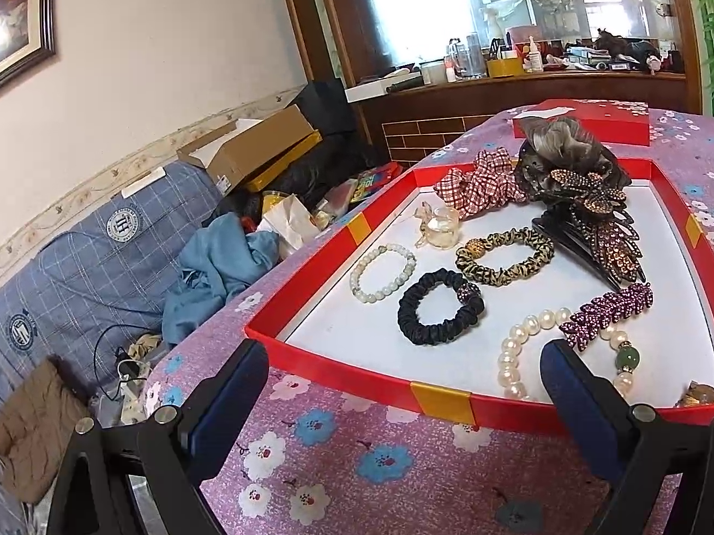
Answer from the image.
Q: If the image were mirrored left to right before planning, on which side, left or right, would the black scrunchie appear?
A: Left
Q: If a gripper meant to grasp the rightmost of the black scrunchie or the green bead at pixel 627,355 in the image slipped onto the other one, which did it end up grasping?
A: The black scrunchie
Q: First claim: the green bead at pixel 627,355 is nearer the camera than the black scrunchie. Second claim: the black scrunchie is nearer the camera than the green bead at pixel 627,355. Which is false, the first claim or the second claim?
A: The second claim
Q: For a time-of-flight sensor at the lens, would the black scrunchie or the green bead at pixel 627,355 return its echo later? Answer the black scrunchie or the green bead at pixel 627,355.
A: The black scrunchie
